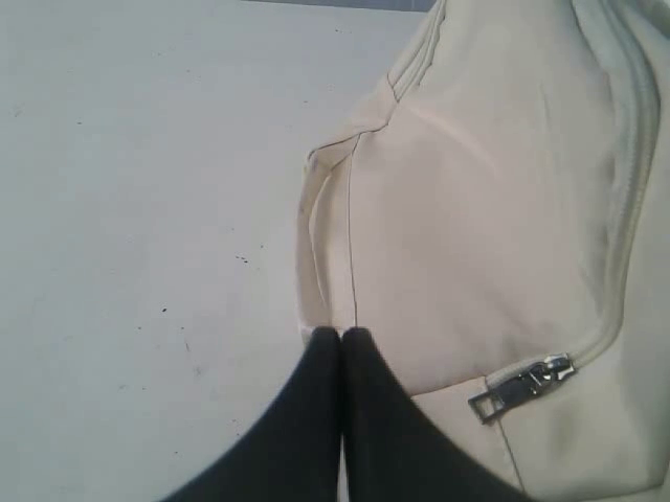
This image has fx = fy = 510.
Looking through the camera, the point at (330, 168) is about 32cm away.
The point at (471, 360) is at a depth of 20cm.
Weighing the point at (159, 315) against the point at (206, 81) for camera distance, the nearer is the point at (159, 315).
